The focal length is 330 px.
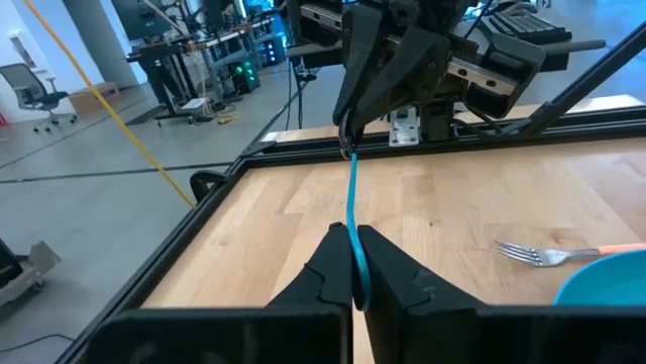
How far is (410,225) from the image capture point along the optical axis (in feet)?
1.35

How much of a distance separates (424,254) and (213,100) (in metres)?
4.66

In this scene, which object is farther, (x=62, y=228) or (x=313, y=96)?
(x=313, y=96)

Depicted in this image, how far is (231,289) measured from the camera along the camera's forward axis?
377 mm

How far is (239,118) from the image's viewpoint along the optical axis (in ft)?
12.84

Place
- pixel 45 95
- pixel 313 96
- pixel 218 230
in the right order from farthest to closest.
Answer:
1. pixel 45 95
2. pixel 313 96
3. pixel 218 230

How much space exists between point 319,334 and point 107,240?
8.644 feet

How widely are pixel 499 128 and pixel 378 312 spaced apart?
544mm

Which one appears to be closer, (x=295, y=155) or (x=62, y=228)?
(x=295, y=155)

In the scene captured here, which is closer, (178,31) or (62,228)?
(62,228)

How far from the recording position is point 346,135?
208 millimetres

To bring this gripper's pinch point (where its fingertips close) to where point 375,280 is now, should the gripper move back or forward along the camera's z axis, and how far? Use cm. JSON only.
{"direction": "back", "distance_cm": 3.3}

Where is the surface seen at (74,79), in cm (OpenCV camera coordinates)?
(-397.3, -166.6, 510.9)

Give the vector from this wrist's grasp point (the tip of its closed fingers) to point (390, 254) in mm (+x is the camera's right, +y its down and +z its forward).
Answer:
(6, -2, -28)

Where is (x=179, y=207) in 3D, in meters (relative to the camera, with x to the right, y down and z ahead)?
(-1.073, 0.167, 2.388)

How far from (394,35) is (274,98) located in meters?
4.34

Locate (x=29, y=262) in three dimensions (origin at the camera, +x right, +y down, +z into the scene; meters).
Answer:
(-1.687, 0.441, 1.845)

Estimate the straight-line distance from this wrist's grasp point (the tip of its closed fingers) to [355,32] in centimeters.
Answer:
16.3

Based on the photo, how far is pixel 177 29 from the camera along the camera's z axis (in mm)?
3764

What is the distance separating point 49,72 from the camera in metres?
4.94

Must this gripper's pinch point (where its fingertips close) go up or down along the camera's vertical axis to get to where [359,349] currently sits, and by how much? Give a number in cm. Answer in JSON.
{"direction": "down", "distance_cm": 12.5}

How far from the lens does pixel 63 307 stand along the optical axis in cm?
170.4

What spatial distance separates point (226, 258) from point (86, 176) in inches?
146.31

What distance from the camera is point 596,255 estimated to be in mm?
318

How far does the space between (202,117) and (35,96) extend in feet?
9.36

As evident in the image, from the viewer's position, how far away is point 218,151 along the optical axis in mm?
3127

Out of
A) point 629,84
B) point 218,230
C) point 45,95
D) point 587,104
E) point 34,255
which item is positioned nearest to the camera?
point 218,230
